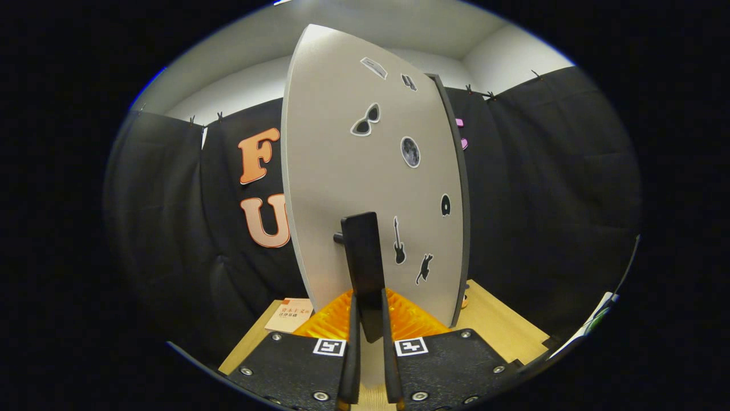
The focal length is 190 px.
> For this image, is the point at column 279, row 214 less than 100cm away from the camera? True or false?
True
> Report the depth value at the small booklet at column 290, row 315.
Roughly 54.0cm from the viewpoint.
> depth of the point at column 229, row 197 relative to the point at column 325, row 342, how much more
That's about 69.1cm.
> Please report the distance between the lens and the wooden tabletop at column 496, row 325.
Its depth is about 37.8cm.
> Tell me how far into the scene the point at column 232, row 123 sits, measured from the camera.
74.6cm, roughly.
> What's the spatial distance between the point at column 517, row 137 and the point at column 279, row 214?
Roughly 134.4cm.
